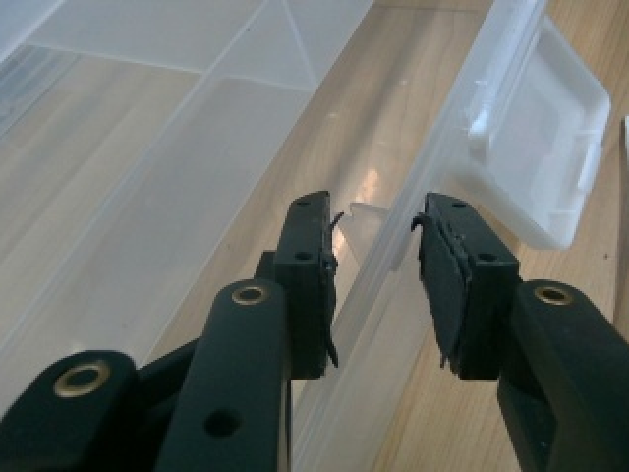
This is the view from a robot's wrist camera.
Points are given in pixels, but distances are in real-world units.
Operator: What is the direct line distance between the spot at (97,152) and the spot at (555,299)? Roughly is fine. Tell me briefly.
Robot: ~13 inches
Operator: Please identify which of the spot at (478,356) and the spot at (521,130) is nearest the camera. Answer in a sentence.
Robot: The spot at (478,356) is the nearer one.
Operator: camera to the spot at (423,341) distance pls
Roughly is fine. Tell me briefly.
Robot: Depth: 7 inches.
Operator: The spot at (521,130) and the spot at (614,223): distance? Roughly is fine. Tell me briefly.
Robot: Estimated: 3 inches.
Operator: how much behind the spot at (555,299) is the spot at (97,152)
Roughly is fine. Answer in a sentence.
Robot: It's 10 inches farther away.
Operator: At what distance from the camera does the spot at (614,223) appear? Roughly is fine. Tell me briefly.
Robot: Close to 7 inches.
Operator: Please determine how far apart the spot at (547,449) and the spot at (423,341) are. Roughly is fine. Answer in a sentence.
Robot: It's about 5 inches.
